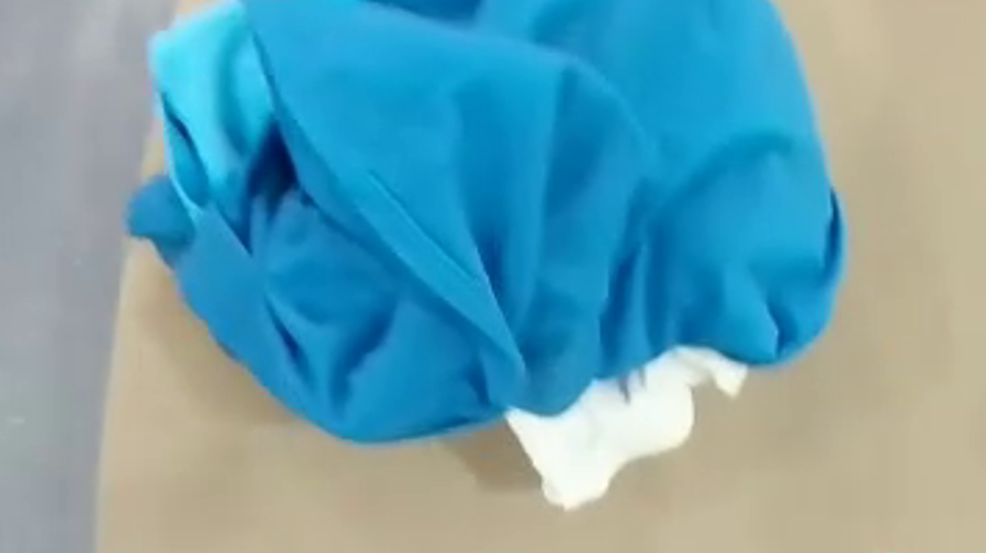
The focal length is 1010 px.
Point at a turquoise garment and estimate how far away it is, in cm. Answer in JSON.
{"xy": [506, 170], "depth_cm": 31.8}
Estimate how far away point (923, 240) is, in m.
0.691
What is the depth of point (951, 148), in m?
0.710
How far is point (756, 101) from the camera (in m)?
0.423
